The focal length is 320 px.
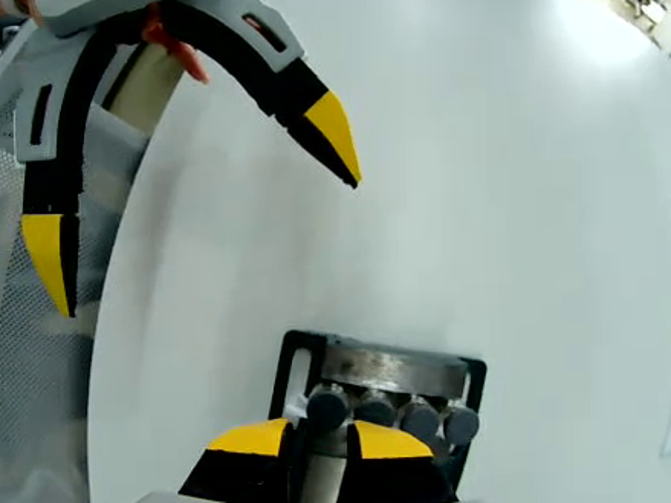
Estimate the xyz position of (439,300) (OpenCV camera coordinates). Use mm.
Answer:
(68, 31, 201)

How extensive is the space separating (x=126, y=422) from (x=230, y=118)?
0.853ft

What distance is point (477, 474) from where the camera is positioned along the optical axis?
0.555ft

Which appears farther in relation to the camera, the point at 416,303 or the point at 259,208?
the point at 259,208

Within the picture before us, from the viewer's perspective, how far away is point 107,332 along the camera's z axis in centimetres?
20.5

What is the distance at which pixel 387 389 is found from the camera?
0.498ft

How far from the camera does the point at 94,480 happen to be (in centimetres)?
17.0

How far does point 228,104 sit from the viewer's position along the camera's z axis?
247 millimetres

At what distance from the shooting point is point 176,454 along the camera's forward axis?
17.9 centimetres

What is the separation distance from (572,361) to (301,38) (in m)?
0.361

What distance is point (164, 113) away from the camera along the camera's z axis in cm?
25.0

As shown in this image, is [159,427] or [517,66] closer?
[159,427]

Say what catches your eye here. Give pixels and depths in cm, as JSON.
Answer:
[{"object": "dark round rubber stopper", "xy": [421, 419], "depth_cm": 13.2}]

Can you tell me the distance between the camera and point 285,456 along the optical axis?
8.2 cm

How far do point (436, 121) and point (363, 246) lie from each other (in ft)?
0.395

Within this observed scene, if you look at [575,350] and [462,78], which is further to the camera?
[462,78]

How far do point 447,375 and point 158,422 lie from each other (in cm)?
19.9

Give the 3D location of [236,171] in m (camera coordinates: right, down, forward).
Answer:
(-0.073, -0.060, 0.229)
